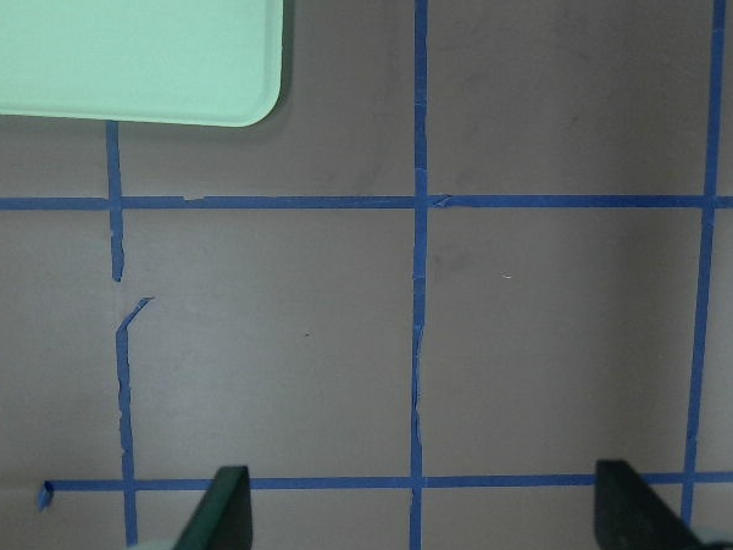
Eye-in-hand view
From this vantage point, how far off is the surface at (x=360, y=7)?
435 millimetres
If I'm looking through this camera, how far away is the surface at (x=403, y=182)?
452 millimetres
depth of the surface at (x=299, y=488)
484 millimetres
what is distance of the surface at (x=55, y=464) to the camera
478 millimetres
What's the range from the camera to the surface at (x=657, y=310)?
468 millimetres
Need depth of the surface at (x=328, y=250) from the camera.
459 millimetres
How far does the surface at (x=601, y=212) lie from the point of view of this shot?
457 millimetres
